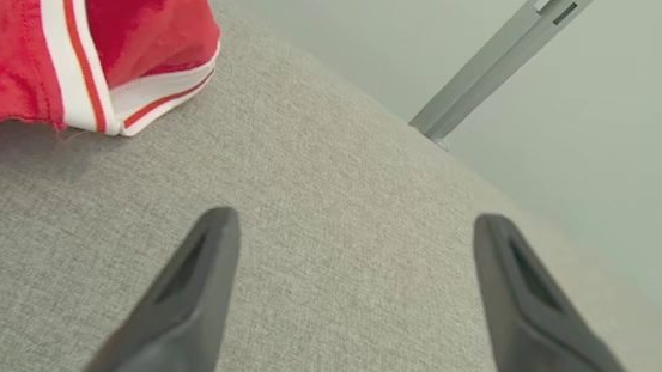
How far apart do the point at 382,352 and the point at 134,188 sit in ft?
0.442

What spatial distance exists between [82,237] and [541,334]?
0.182 meters

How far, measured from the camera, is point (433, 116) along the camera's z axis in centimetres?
83.1

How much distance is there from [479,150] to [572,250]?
34.4 cm

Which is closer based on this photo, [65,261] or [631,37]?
[65,261]

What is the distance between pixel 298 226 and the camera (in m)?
0.294

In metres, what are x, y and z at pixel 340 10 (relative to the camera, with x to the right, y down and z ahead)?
(0.013, -0.222, 0.743)

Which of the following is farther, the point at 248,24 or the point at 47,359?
the point at 248,24

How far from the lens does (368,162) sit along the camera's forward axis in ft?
1.269

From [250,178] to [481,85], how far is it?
0.586 metres

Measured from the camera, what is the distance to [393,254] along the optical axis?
330 millimetres

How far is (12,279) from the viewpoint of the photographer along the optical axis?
0.189 m

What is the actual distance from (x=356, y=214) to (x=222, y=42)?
141mm

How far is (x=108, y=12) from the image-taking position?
0.220 m

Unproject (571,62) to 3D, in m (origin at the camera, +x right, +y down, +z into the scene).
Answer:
(0.323, -0.165, 0.784)

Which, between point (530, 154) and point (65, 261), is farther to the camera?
point (530, 154)

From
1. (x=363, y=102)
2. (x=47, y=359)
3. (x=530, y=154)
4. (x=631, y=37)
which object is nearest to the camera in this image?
(x=47, y=359)

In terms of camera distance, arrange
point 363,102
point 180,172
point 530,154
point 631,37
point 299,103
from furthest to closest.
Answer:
point 530,154 > point 631,37 > point 363,102 > point 299,103 > point 180,172

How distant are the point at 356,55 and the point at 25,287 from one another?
2.091 feet

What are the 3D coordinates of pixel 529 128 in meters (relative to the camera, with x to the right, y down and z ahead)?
(0.289, -0.083, 0.848)

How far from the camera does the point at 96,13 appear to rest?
0.219m

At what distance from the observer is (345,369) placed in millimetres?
252

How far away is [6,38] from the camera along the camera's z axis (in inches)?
7.44
